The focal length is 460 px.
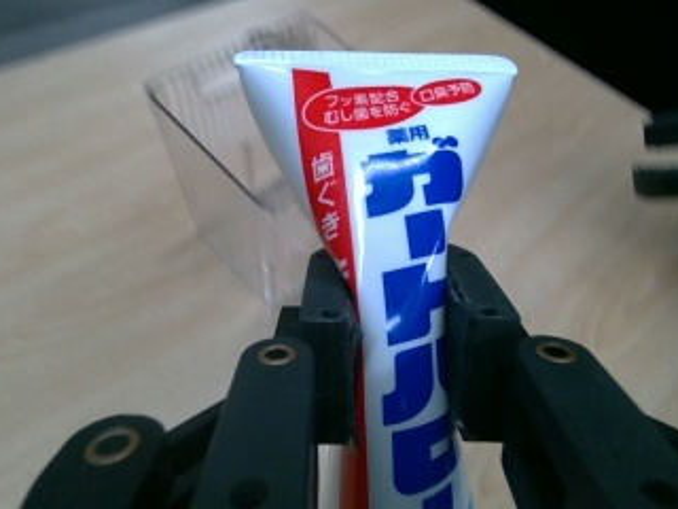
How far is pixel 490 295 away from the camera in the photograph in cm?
8.3

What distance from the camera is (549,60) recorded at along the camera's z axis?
0.475 m

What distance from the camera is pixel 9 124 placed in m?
0.342

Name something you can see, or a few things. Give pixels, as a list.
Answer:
- box [221, 149]

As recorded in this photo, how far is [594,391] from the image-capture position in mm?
62

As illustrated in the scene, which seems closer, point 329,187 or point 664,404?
point 329,187

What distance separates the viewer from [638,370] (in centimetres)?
29.2

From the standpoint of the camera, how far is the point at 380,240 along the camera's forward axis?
8.6 cm

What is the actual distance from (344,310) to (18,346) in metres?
0.255

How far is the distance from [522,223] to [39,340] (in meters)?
0.329

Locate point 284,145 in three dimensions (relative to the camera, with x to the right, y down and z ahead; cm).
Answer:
(-1.0, -2.1, 8.9)

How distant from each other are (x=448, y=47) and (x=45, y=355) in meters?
0.436

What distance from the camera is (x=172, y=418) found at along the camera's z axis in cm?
24.4

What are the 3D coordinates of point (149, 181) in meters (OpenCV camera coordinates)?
(-0.136, -0.052, 0.328)

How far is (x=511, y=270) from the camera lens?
1.057 feet

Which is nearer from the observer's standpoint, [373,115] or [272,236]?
[373,115]

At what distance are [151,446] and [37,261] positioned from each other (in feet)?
0.923

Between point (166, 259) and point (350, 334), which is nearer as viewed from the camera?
point (350, 334)
